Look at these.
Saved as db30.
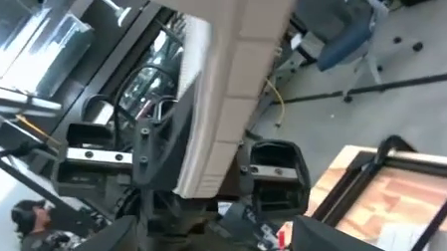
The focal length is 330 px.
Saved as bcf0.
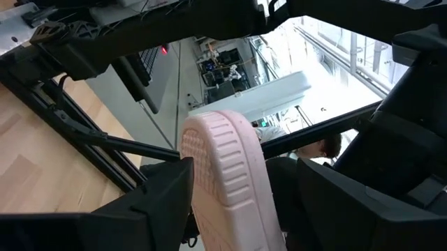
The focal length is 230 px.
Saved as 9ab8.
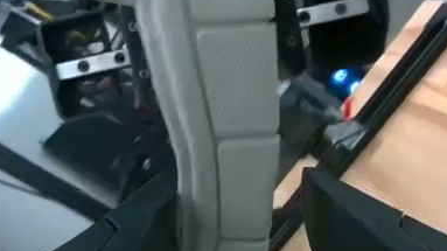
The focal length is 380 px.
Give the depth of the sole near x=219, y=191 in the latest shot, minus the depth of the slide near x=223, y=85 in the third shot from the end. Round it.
-0.04 m
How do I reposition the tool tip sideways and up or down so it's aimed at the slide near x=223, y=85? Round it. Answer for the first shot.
right by 0.00 m, up by 0.04 m
